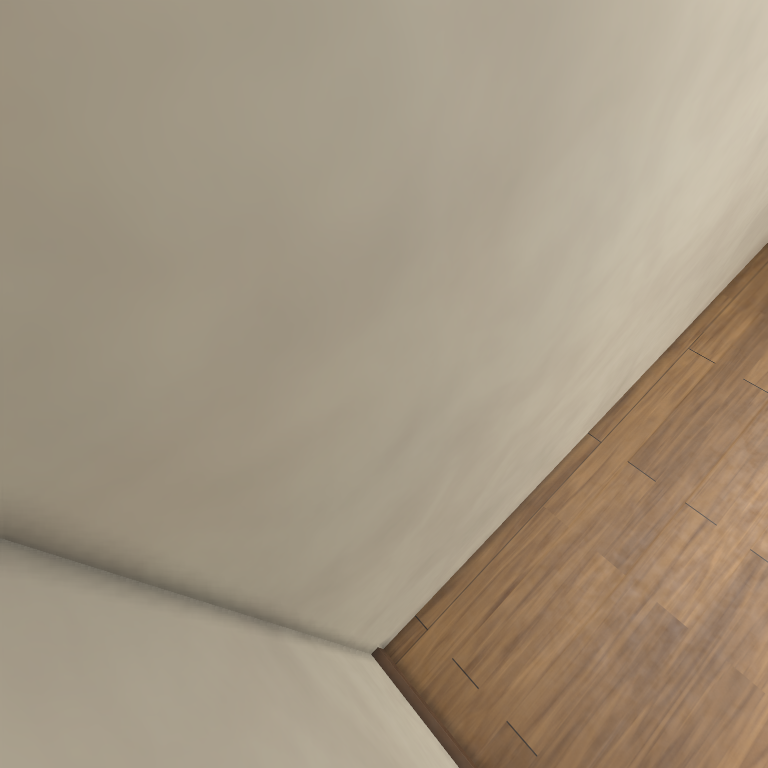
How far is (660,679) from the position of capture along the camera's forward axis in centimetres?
168.4

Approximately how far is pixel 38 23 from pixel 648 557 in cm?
222.1

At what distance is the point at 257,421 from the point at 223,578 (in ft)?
0.92

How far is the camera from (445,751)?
1.55 meters

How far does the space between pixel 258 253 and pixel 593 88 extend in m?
0.46

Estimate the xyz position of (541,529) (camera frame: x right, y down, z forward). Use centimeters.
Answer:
(65.5, 60.5, 200.6)

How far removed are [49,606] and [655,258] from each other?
1.34 meters

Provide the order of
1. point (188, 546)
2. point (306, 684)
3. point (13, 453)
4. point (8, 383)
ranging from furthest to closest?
point (306, 684) > point (188, 546) > point (13, 453) > point (8, 383)

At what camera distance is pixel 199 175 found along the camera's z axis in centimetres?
30.8

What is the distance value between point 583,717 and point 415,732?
0.71 metres

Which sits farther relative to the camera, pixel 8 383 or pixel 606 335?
pixel 606 335

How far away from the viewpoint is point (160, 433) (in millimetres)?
416

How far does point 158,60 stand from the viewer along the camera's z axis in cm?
25.7

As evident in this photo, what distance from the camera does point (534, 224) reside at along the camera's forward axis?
65.8cm

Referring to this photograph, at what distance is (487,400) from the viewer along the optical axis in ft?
3.15

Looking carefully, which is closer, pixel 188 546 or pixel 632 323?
pixel 188 546

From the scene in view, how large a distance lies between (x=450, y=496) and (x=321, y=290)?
86.8 cm

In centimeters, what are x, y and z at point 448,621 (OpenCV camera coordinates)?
(25.1, 92.5, 187.8)

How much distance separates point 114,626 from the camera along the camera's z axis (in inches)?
16.26

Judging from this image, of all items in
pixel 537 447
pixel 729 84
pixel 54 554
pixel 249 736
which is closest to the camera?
pixel 54 554

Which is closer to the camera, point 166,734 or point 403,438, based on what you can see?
point 166,734

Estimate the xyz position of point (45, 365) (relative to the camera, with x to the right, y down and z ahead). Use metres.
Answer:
(-0.220, -0.012, 0.313)

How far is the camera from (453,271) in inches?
23.10
